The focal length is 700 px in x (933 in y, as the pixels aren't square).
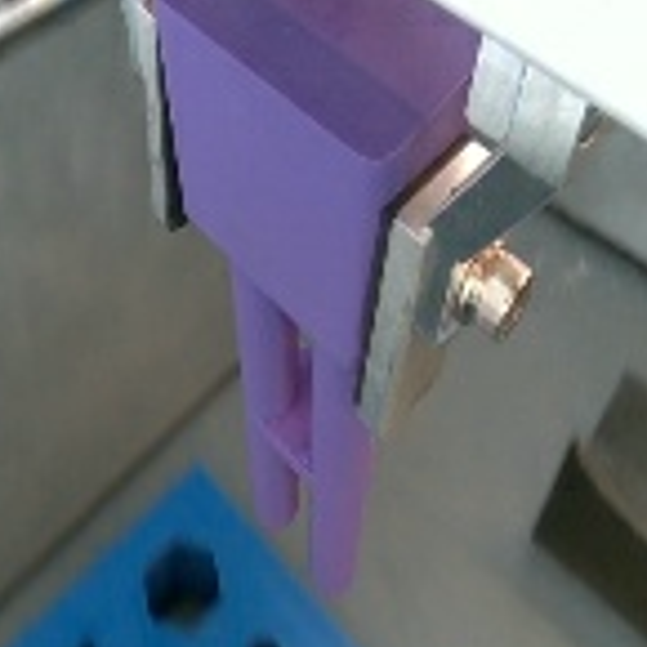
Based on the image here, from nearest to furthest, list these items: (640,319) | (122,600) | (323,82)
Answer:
1. (323,82)
2. (122,600)
3. (640,319)

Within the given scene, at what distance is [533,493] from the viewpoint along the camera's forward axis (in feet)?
1.552

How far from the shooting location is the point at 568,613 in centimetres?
42.6

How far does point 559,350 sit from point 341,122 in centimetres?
45.8

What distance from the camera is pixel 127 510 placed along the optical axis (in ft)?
1.445

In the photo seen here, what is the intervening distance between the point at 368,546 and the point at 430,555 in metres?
0.039

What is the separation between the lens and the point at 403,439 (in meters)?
0.489

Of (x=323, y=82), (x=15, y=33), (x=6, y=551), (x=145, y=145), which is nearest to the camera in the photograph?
(x=323, y=82)

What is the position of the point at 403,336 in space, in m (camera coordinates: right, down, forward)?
(0.015, 0.002, 0.134)

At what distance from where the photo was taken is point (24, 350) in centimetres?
41.3

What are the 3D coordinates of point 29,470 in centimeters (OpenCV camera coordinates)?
(-18.1, 6.7, 41.0)

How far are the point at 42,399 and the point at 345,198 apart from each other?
0.346 m

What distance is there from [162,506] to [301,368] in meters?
0.212

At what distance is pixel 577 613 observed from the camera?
42.7cm

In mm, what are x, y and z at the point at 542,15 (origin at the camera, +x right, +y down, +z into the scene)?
(23, -24, 80)

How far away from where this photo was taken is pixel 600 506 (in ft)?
1.333

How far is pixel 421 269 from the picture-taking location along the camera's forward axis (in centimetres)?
12.4

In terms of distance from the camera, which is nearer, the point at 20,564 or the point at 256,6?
the point at 256,6

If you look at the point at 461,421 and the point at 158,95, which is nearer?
the point at 158,95

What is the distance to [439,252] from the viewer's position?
0.405 ft

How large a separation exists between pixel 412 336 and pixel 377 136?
0.030 m

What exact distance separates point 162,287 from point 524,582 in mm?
273

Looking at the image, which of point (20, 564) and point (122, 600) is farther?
point (20, 564)
